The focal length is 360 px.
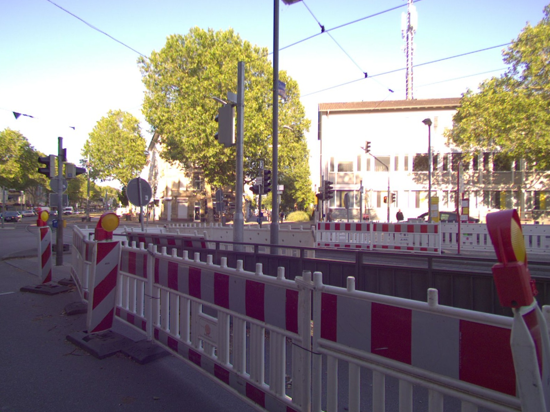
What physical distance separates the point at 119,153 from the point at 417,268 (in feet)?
179

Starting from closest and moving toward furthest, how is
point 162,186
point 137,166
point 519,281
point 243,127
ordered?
point 243,127
point 519,281
point 162,186
point 137,166

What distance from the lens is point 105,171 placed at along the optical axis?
59.6 m

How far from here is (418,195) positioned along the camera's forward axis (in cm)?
3850

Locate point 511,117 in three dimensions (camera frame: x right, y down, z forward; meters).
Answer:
(16.24, -5.92, 26.10)

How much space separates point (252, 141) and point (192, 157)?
808cm

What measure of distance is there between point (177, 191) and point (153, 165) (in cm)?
2358

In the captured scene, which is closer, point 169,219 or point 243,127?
point 243,127

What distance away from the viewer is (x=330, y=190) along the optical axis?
2121 centimetres

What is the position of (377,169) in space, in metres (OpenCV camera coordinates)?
(11.42, -4.02, 41.23)

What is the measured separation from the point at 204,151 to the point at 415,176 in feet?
71.4

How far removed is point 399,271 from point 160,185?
55.5 metres

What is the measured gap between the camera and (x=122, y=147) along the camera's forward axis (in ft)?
187

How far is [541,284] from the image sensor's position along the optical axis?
804 cm

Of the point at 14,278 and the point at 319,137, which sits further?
the point at 319,137

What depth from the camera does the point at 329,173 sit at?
3900 centimetres

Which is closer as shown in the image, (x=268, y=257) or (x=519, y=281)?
(x=268, y=257)

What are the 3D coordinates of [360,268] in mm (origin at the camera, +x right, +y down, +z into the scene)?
(2259, 1638, 9801)

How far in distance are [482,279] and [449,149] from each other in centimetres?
3260

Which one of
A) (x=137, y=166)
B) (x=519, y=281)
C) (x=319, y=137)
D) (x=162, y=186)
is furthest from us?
(x=137, y=166)

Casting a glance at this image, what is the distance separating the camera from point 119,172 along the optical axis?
189ft

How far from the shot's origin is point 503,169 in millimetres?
39947

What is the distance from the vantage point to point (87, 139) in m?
59.6
